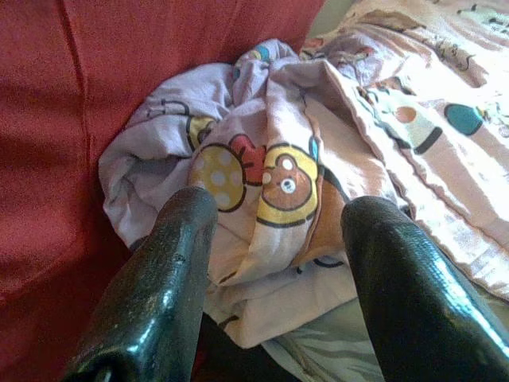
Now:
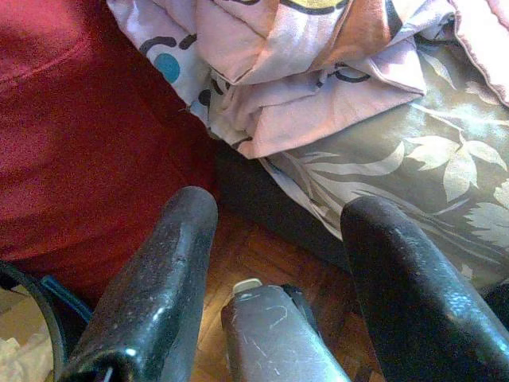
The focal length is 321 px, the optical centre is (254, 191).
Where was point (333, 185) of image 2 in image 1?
[324, 361]
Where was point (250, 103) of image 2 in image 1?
[235, 295]
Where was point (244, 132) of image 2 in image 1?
[230, 311]
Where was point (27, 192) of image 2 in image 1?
out of view
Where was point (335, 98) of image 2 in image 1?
[315, 283]
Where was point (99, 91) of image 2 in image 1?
[86, 281]
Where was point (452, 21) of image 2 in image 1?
[408, 209]
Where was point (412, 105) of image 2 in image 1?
hidden
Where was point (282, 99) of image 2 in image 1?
[265, 290]
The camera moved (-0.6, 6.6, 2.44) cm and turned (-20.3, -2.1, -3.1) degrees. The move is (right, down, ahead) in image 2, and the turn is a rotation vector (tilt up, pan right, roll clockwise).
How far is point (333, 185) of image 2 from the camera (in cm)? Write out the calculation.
Match in image 1: (324, 361)
Lens distortion: small
With the camera's turn undone = (324, 361) rotated by (20.3, 2.1, 3.1) degrees = (323, 238)
Disparity in y = 238 - 185 = 53 px
Pixels from centre = 238 - 191 = 47 px
Depth = (focal length * move down - pixels from centre * move ahead) / disparity = (321 * 6.6 - 47 * 2.44) / 53 = (2118.6 - 114.68) / 53 = 2003.92 / 53 = 37.8 cm
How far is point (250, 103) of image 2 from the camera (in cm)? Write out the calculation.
Match in image 1: (235, 295)
Lens distortion: small
With the camera's turn undone = (235, 295) rotated by (20.3, 2.1, 3.1) degrees = (245, 177)
Disparity in y = 177 - 103 = 74 px
Pixels from centre = 177 - 191 = -14 px
Depth = (focal length * move down - pixels from centre * move ahead) / disparity = (321 * 6.6 - (-14) * 2.44) / 74 = (2118.6 - (-34.16)) / 74 = 2152.76 / 74 = 29.1 cm
